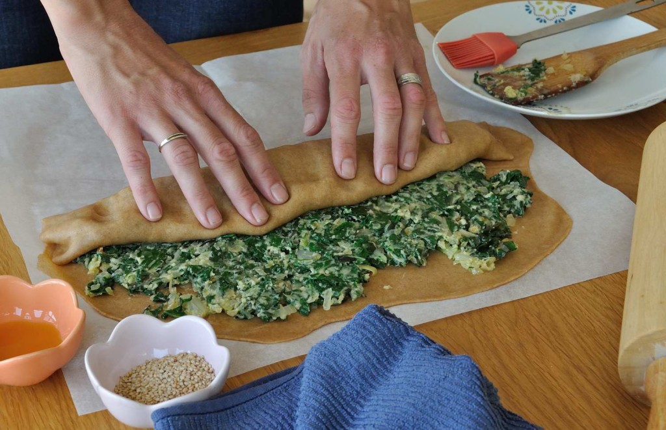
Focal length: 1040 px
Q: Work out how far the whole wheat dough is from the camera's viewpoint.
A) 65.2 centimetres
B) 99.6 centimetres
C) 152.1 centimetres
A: A
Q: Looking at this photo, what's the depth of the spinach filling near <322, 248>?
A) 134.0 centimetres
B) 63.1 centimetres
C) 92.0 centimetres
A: B
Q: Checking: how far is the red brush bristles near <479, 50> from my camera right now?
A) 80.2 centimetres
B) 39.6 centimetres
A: A
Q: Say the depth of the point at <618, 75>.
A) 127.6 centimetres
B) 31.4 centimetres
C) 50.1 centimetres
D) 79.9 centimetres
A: D
